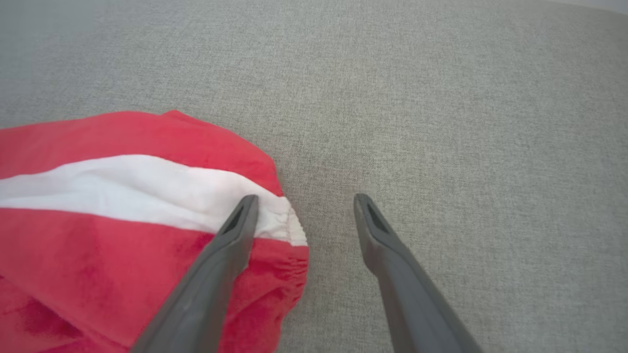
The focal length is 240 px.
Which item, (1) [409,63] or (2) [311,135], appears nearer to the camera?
(2) [311,135]

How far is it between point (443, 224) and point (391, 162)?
43mm

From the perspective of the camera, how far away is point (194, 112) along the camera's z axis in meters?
0.157

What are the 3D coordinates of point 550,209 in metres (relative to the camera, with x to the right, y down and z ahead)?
(0.133, 0.019, 0.130)

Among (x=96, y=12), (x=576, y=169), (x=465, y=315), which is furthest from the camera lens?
(x=96, y=12)

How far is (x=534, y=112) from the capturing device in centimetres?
15.7

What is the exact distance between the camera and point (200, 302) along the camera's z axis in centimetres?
6.0

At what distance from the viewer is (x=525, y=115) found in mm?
155

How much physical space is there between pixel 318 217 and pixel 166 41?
0.189 metres

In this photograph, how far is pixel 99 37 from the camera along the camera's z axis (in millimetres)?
198

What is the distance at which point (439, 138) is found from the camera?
146 millimetres

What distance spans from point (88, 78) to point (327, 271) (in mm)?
222

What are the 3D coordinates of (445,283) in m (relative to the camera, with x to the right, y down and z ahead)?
(0.065, 0.053, 0.117)

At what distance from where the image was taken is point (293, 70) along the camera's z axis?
17.1cm

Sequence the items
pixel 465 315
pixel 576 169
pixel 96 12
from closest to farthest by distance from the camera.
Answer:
1. pixel 465 315
2. pixel 576 169
3. pixel 96 12

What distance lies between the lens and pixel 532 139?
0.147 metres

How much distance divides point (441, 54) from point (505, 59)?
49mm

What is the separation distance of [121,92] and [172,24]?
81 millimetres

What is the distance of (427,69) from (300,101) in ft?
0.309

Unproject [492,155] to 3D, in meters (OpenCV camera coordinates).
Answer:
(0.108, -0.012, 0.142)

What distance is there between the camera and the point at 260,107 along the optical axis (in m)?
0.158

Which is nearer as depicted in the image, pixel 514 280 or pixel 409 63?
pixel 514 280

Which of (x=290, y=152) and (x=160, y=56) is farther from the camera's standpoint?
(x=160, y=56)
